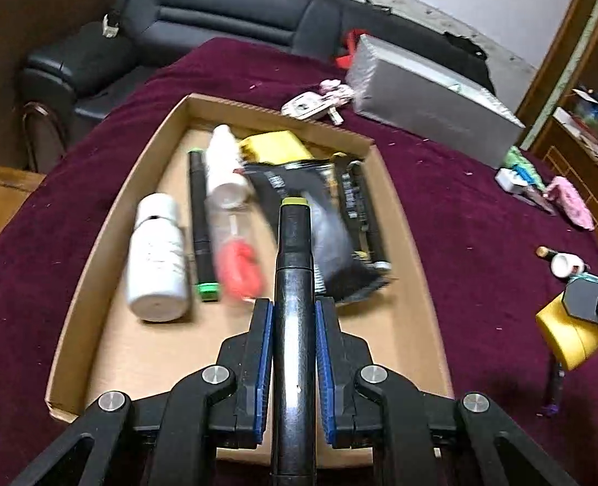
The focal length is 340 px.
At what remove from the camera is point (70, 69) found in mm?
795

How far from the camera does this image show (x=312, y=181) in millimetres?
236

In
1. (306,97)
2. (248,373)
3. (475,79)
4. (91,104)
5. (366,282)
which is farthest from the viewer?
(475,79)

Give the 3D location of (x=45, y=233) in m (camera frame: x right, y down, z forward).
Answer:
(-0.171, -0.004, 0.182)

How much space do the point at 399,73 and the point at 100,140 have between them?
385 mm

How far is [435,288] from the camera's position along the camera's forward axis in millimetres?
275

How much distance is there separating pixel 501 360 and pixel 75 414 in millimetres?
305

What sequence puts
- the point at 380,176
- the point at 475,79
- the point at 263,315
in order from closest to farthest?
the point at 263,315
the point at 380,176
the point at 475,79

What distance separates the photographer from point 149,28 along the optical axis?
42.76 inches

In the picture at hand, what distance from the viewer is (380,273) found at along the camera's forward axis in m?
0.22

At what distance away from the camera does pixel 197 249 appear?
20.3cm

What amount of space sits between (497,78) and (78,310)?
2.06 m

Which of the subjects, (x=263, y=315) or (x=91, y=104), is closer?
(x=263, y=315)

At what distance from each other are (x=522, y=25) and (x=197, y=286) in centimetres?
205.1

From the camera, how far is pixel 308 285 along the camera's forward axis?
11.9cm

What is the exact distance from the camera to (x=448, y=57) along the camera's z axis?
50.94 inches

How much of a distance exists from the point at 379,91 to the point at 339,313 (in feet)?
1.15

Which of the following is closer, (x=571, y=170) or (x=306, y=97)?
(x=306, y=97)

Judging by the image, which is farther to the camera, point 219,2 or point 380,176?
point 219,2

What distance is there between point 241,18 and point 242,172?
49.74 inches

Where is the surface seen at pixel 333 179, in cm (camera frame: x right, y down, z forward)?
(3.3, -6.0, 31.7)

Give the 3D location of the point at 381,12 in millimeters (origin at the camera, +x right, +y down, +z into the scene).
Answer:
(381, -1031, 1236)

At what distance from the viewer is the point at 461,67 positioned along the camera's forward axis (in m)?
1.31
